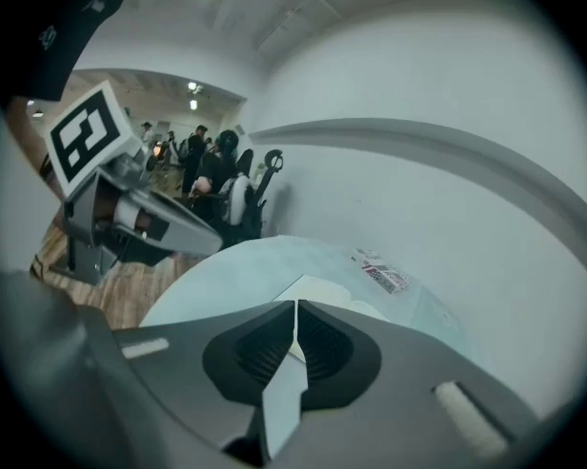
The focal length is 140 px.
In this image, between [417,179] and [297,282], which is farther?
[417,179]

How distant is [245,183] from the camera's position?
113.7 centimetres

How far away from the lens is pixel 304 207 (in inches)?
51.00

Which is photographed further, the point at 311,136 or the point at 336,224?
the point at 311,136

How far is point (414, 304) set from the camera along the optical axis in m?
0.391

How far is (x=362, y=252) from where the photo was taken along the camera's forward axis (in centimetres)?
61.5

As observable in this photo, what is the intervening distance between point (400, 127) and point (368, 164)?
313 millimetres

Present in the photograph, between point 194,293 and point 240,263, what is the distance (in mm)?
139

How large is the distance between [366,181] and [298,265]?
77.1 cm

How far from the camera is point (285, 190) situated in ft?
5.059

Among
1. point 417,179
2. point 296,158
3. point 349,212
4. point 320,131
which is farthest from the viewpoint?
point 296,158

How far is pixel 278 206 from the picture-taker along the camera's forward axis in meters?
1.625

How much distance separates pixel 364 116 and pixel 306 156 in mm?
706

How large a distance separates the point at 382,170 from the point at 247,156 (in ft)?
5.622

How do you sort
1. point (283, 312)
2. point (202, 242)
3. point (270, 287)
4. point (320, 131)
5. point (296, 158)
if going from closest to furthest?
point (283, 312), point (202, 242), point (270, 287), point (320, 131), point (296, 158)

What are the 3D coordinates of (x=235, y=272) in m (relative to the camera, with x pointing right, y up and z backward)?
(-0.135, -0.089, -0.319)

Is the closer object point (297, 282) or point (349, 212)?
point (297, 282)

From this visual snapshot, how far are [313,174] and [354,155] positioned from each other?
16.11 inches

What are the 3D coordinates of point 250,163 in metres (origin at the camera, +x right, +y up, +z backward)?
(-0.600, 0.979, -1.819)

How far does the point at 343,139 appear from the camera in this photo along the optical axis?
986 millimetres

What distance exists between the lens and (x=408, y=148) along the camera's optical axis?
631mm

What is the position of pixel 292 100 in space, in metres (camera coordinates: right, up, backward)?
(-0.030, 1.522, -1.274)

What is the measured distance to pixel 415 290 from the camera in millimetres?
494
